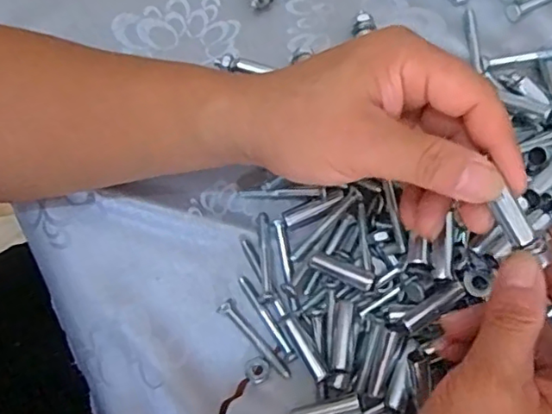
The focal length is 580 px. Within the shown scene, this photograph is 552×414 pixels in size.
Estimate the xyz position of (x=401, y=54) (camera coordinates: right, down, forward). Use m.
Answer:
(0.054, -0.066, 0.251)

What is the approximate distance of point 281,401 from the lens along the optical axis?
0.33m

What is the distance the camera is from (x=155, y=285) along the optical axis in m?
0.35

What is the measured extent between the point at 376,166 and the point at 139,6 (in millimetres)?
228

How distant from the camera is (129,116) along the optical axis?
0.28 metres

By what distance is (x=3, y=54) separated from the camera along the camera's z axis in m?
0.30

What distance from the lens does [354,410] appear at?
32.2cm

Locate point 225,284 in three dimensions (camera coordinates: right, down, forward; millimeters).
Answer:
(-30, 46, 348)

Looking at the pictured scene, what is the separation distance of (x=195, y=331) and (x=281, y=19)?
214mm

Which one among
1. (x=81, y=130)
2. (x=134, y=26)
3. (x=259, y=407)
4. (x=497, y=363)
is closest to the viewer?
(x=497, y=363)

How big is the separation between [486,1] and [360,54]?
19.1cm

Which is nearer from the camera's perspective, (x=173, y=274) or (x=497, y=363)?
(x=497, y=363)

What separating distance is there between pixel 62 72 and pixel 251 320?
172 mm

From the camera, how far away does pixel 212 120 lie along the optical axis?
27.9 centimetres

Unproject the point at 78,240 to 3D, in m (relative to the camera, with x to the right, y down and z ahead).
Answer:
(-0.121, 0.020, 0.355)

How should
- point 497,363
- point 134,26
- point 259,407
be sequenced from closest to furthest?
point 497,363 < point 259,407 < point 134,26

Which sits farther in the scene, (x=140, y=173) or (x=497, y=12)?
(x=497, y=12)

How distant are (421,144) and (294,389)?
0.542 feet

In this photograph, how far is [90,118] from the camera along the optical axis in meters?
0.29

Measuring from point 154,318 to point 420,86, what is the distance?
0.20 meters

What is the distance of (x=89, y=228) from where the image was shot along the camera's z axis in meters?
0.35

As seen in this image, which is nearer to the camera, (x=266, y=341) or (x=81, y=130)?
(x=81, y=130)

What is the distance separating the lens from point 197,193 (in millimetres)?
361
